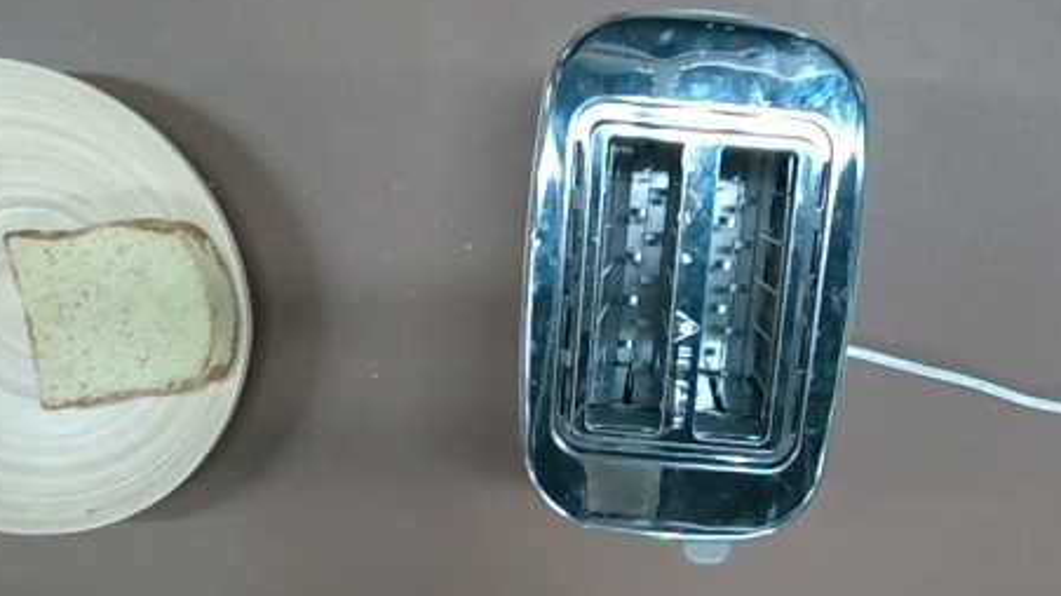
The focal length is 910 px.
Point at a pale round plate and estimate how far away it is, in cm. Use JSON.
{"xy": [19, 146], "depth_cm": 56.3}
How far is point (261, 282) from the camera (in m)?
0.604
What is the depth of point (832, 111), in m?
0.410
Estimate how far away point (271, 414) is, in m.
0.620
